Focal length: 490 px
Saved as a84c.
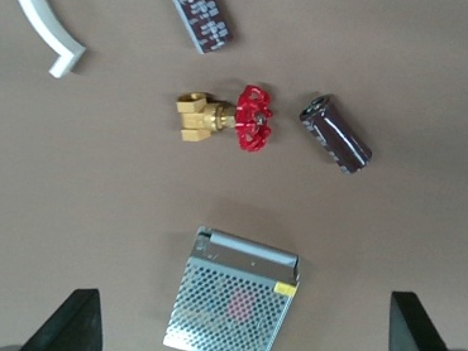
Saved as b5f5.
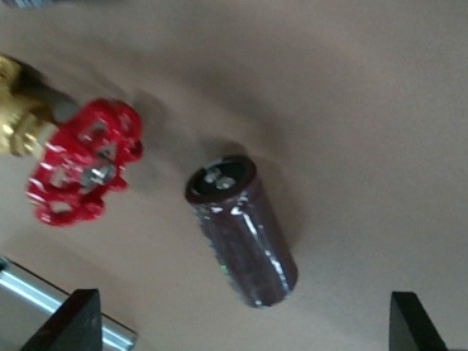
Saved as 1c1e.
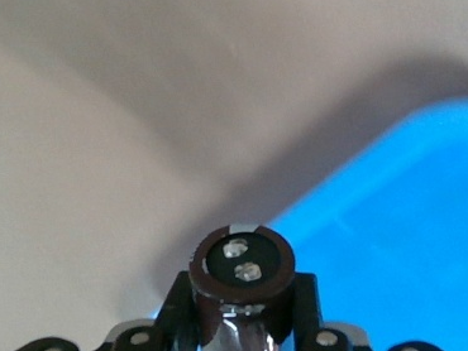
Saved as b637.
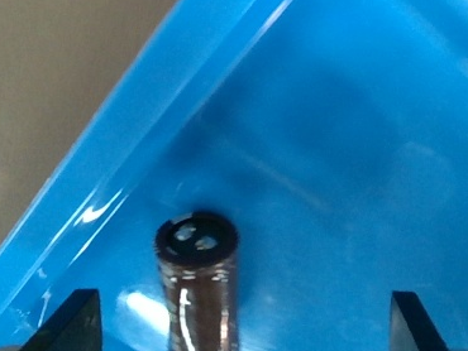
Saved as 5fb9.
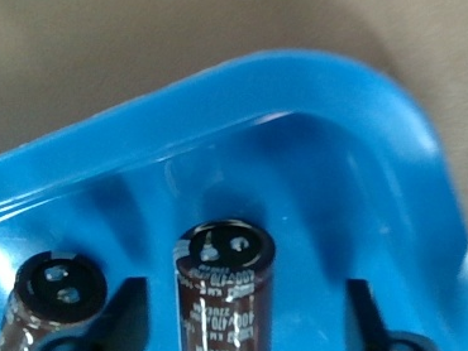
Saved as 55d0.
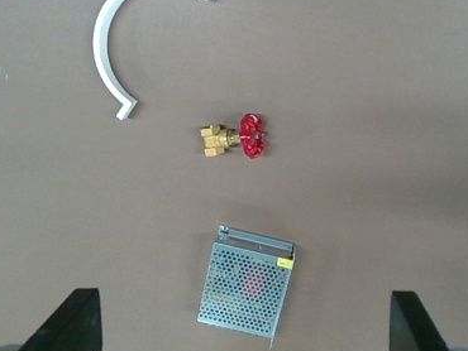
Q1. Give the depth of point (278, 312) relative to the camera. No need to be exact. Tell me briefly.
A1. The camera sees point (278, 312) at a depth of 62 cm.

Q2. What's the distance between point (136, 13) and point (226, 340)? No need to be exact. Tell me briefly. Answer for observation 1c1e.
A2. Between point (136, 13) and point (226, 340), the distance is 14 cm.

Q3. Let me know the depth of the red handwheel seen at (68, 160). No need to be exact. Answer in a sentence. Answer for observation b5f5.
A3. The red handwheel seen at (68, 160) appears at a camera distance of 17 cm.

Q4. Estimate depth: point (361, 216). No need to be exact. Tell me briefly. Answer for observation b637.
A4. Looking through the camera, point (361, 216) is about 17 cm away.

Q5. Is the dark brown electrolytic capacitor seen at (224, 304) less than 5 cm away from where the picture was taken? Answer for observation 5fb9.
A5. Nope

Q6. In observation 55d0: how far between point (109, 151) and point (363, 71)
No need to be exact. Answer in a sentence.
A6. The segment joining point (109, 151) and point (363, 71) has a length of 33 cm.

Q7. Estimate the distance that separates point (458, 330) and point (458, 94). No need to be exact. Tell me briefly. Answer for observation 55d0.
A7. Between point (458, 330) and point (458, 94), the distance is 31 cm.

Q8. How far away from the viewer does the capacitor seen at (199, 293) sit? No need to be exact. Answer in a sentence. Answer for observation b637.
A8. As far as I can tell, the capacitor seen at (199, 293) is 17 cm from the camera.

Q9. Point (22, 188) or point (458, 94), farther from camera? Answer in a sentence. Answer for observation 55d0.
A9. Between point (22, 188) and point (458, 94), the object deeper in the scene is point (22, 188).

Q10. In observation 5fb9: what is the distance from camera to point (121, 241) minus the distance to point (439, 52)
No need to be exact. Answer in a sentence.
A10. Subtracting the depth of point (439, 52) from that of point (121, 241) gives 5 cm.

